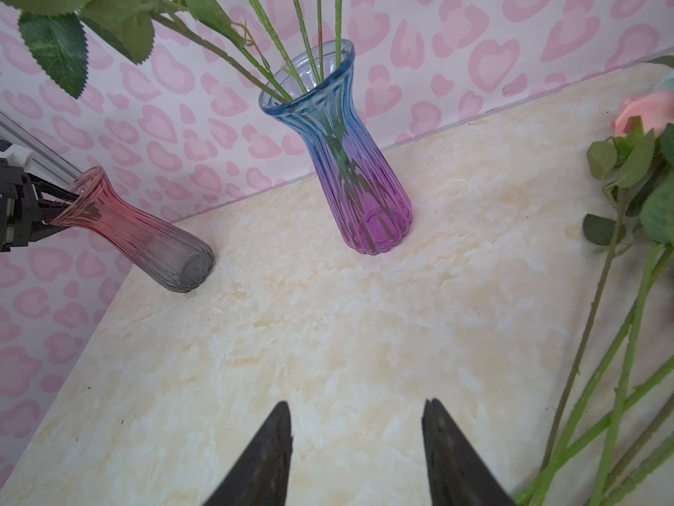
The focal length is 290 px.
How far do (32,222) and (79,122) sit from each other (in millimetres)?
324

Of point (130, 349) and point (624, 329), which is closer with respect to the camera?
point (624, 329)

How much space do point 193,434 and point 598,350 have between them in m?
0.456

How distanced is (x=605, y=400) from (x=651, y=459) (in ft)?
0.137

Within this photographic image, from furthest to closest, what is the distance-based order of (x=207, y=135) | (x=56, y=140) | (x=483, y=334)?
(x=56, y=140), (x=207, y=135), (x=483, y=334)

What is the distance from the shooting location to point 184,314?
52.5 cm

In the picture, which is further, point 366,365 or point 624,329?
point 366,365

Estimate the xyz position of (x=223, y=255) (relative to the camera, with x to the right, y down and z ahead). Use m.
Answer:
(-0.218, 0.005, 0.571)

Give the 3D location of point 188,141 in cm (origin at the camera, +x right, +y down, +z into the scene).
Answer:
(-30.4, -21.5, 61.1)

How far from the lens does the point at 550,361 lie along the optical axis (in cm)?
24.2

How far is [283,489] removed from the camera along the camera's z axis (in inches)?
3.36

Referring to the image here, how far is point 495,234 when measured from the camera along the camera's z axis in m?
0.332

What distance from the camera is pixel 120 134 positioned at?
61.8 cm

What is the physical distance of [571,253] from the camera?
28.1cm

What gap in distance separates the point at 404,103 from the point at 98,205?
49.0 cm

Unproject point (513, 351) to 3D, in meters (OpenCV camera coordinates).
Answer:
(0.168, 0.088, 0.260)

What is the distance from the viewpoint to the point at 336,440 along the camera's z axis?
0.956 feet

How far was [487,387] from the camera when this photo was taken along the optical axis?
0.255m

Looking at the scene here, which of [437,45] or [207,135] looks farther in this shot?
[207,135]

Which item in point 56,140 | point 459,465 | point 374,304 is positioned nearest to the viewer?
point 459,465

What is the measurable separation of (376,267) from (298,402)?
0.597 ft

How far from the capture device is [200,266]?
530 millimetres

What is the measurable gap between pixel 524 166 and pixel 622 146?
0.332ft
